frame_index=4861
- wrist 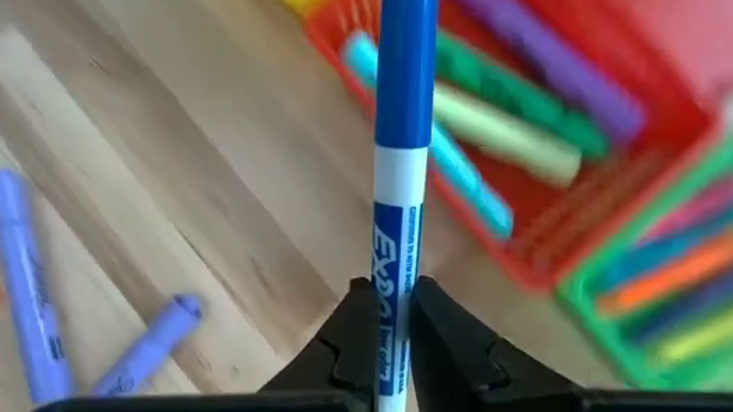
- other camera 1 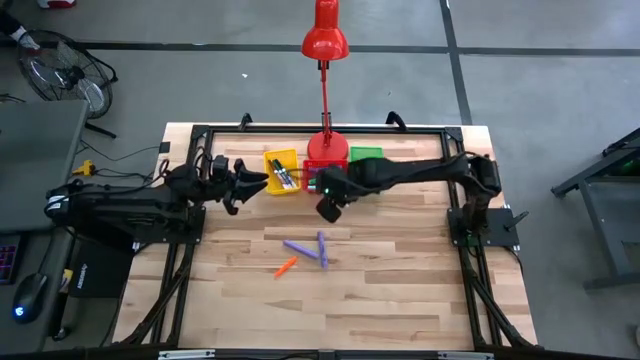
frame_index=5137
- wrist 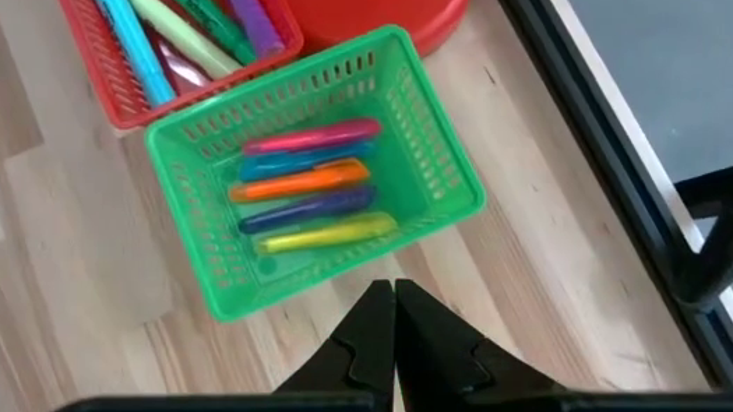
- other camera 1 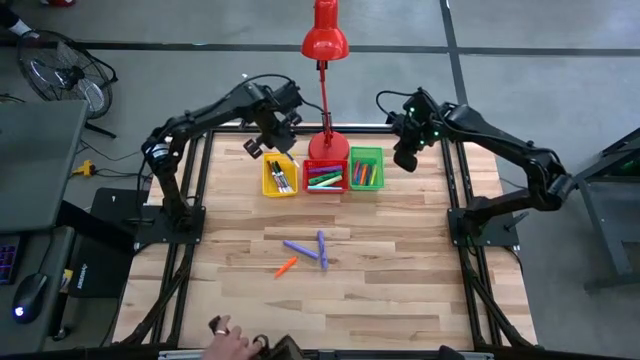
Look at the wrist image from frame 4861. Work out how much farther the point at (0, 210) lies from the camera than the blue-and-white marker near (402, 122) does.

13.3 centimetres

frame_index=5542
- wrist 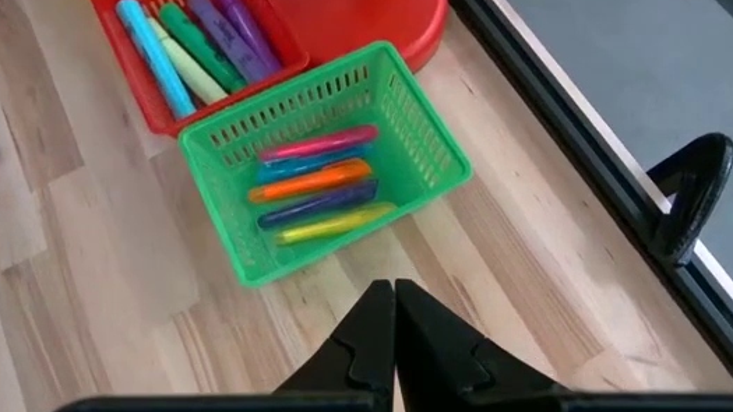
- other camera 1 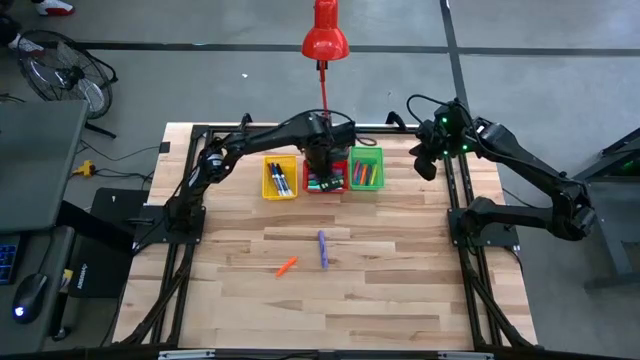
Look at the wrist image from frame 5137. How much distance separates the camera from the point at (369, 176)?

28.6 centimetres

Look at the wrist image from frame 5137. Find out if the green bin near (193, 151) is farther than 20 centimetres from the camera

Yes

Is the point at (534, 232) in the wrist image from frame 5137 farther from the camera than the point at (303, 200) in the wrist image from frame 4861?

Yes

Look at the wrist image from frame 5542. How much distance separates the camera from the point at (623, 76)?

137.3 centimetres

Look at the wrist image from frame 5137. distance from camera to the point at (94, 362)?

27.0 centimetres

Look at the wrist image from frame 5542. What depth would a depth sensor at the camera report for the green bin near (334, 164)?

32.5 centimetres

